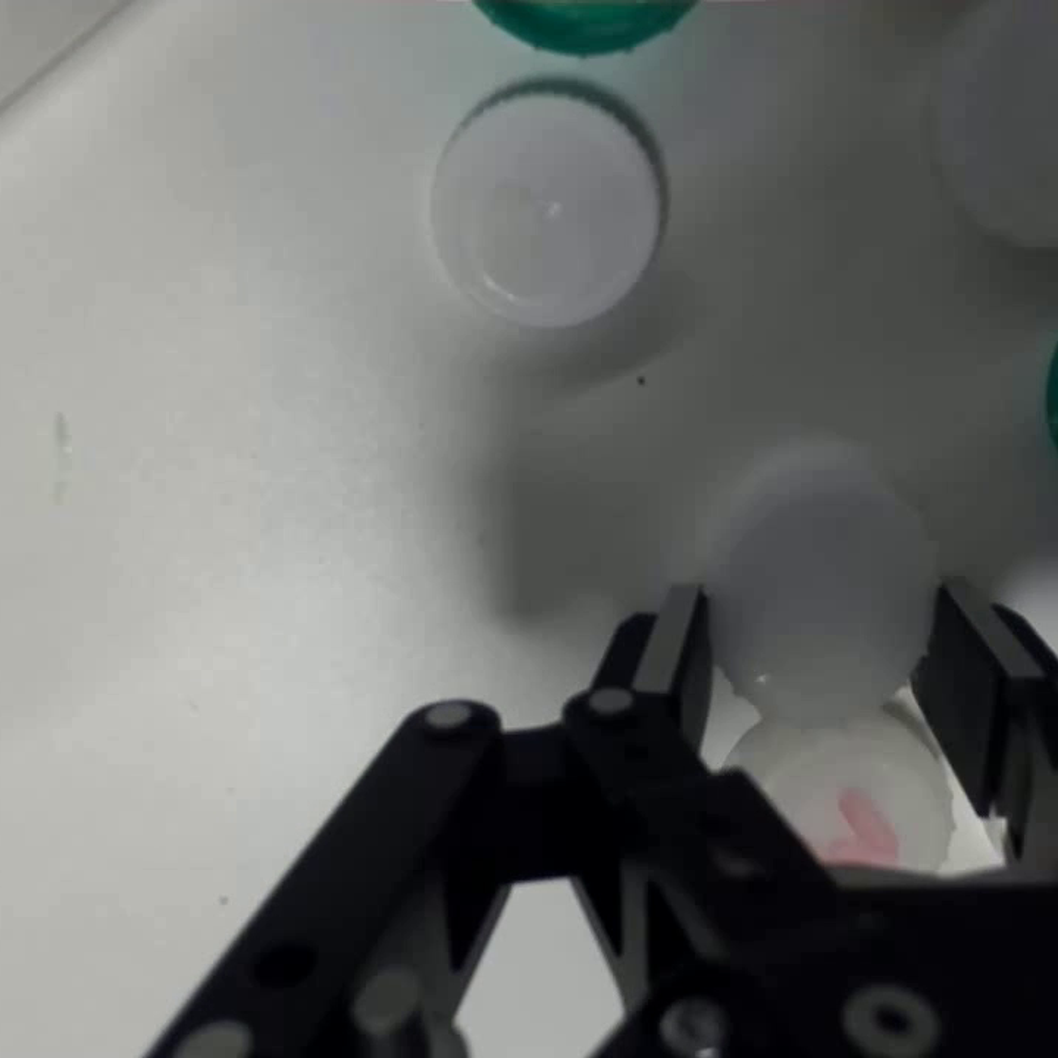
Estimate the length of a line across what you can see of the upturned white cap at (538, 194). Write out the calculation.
True span ≈ 3.2 cm
Endpoints: (445, 143), (653, 259)
Span in the image = √((653 − 445)² + (259 − 143)²) = 238 px
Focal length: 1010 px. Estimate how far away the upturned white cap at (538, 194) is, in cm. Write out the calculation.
Distance from the camera = focal length × true span / span in the image = 1010 × 3.2 / 238 = 13.6 cm
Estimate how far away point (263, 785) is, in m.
0.17
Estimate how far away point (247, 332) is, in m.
0.14
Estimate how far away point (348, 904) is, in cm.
9.1
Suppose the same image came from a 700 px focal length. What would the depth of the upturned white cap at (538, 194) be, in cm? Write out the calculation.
Distance from the camera = focal length × true span / span in the image = 700 × 3.2 / 238 = 9.4 cm
